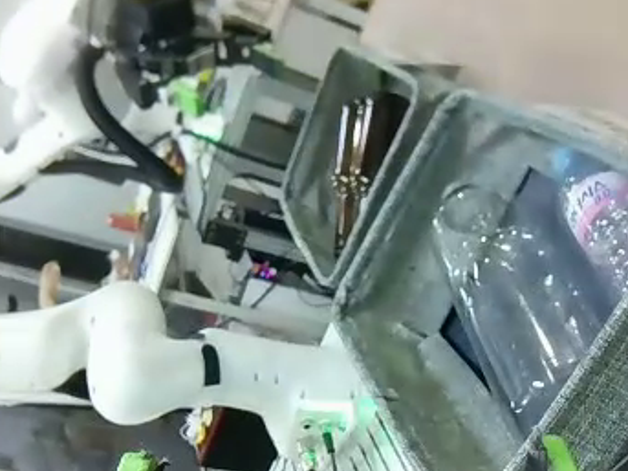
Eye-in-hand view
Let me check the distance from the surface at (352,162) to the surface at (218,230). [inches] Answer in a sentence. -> As the crow flies, the surface at (352,162) to the surface at (218,230) is 64.1 inches.
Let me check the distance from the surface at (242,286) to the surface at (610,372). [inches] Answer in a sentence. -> As the crow flies, the surface at (242,286) to the surface at (610,372) is 97.3 inches.
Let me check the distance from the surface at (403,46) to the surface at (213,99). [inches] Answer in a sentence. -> As the crow flies, the surface at (403,46) to the surface at (213,99) is 71.9 inches.
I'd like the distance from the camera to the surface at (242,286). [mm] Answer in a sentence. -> Measured from the camera, the surface at (242,286) is 2724 millimeters away.
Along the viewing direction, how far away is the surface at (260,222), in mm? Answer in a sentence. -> Measured from the camera, the surface at (260,222) is 2417 millimeters away.
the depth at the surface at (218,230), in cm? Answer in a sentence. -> Along the camera's viewing axis, the surface at (218,230) is 236.9 centimeters out.
